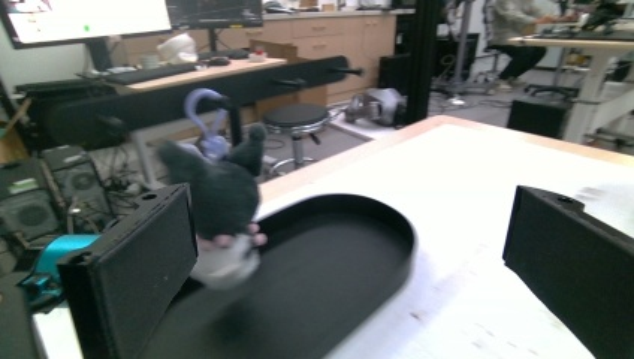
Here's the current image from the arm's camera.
### Please give distance of pixel (399, 99) from pixel (486, 192). [metres]
2.21

### For this image, determine the depth of pixel (265, 18). [metres]
2.56

### Give me the range from the camera to pixel (3, 120). [metres]
1.99

### How far back from the lens is pixel (245, 202) (metres)?
0.25

